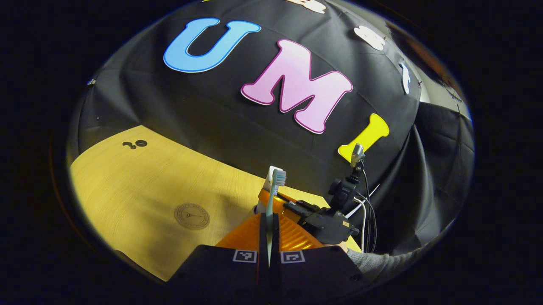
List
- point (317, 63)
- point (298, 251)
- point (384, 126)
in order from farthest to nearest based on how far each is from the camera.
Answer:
point (384, 126) > point (317, 63) > point (298, 251)

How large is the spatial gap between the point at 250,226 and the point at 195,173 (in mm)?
410

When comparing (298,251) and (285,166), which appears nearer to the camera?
(298,251)

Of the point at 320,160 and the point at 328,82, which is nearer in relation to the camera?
the point at 328,82

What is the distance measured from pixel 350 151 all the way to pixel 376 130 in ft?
0.64

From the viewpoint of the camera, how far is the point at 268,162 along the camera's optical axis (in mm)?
587

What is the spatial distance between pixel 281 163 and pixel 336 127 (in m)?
0.30

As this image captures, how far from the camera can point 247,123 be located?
1.570ft

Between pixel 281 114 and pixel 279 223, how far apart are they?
0.43 meters

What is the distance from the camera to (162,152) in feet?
1.33

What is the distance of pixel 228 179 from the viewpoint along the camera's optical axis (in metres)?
0.50

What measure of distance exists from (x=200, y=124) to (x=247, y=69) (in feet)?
0.95

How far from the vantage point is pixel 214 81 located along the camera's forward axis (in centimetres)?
36.7

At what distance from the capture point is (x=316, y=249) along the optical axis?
0.06 meters

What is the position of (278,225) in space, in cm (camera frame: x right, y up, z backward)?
(0.7, -7.2, -10.9)

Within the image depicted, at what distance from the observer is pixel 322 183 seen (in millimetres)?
695

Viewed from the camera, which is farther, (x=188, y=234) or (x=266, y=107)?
(x=266, y=107)

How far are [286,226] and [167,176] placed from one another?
0.40 metres

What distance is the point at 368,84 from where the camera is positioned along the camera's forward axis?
409 millimetres

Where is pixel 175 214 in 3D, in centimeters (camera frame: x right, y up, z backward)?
(-23.7, -16.6, -24.8)

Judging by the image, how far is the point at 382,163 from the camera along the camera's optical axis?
2.111 ft

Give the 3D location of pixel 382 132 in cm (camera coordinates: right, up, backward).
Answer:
(59.6, 14.0, -52.8)

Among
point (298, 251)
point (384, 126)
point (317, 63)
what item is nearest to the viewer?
point (298, 251)
